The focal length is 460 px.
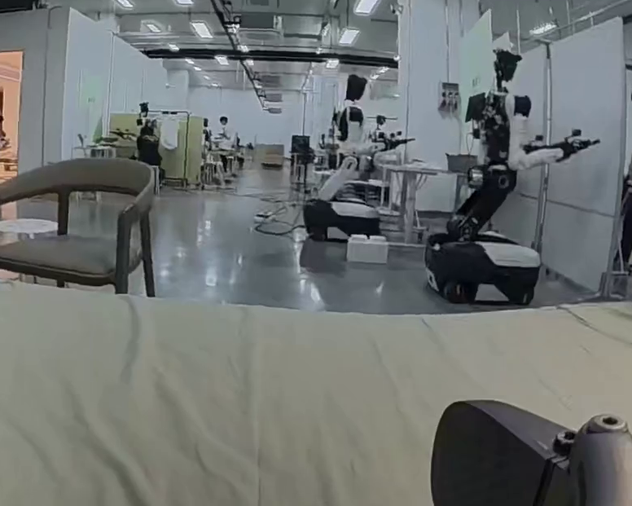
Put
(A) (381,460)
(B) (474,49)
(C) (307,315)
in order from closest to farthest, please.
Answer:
(A) (381,460)
(C) (307,315)
(B) (474,49)

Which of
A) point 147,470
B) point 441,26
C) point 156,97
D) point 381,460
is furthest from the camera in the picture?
point 156,97

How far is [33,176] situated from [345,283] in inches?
81.14

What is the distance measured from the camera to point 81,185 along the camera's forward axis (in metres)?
1.64

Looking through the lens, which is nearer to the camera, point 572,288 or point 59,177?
point 59,177

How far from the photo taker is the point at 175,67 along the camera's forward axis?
7.30m

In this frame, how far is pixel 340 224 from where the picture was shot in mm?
4108

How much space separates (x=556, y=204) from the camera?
328.8 cm

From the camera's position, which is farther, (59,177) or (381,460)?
(59,177)

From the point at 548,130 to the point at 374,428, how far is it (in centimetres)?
343.7

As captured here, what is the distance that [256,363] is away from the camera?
0.76 metres

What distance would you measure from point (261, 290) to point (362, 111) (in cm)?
216.7

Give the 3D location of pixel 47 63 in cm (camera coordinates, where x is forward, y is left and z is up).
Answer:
(572.9, 399.5, 285.3)

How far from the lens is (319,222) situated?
4.18m

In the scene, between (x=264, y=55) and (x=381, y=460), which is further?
(x=264, y=55)

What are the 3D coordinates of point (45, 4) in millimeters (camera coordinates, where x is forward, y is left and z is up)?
(5913, 4352, 4098)

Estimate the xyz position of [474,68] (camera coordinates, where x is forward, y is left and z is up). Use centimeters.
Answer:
(399.7, -155.3, 165.2)

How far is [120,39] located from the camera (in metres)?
6.68

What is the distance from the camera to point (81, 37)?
5.98 meters

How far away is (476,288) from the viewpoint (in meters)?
2.67

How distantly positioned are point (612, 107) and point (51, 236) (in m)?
3.18

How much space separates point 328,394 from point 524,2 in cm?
886.3

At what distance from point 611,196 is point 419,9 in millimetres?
4222
